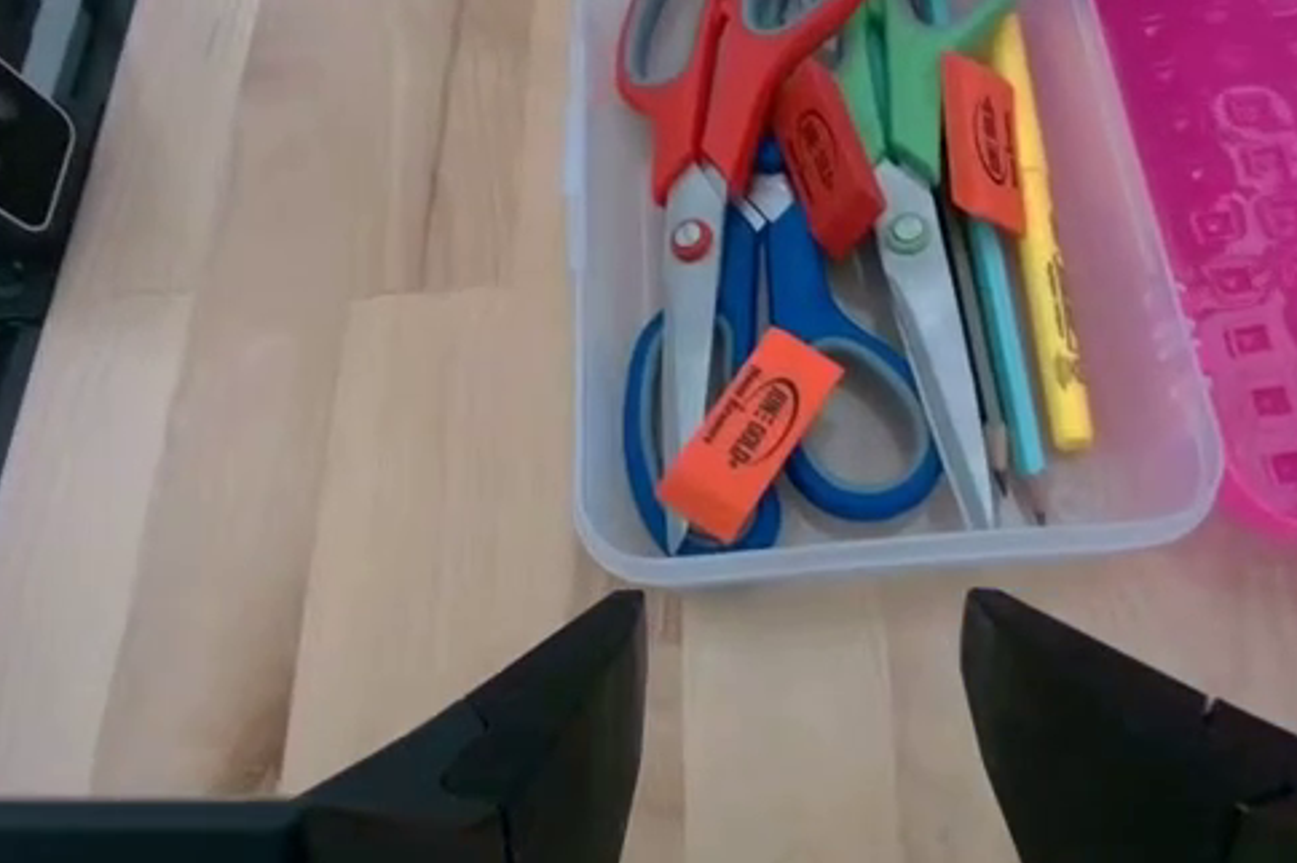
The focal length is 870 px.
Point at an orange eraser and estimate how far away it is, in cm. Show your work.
Position in the image: (711, 486)
Endpoints: (692, 521), (805, 345)
Span in the image = √((805 - 692)² + (521 - 345)²) = 209 px
Real span ≈ 4.8 cm
Distance = focal length × real span / span in the image = 870 × 4.8 / 209 = 20.0 cm
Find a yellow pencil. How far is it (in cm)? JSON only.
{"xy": [1041, 245], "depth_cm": 21.9}
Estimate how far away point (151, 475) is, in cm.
22.8
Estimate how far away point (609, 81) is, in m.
0.24
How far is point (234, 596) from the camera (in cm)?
21.5
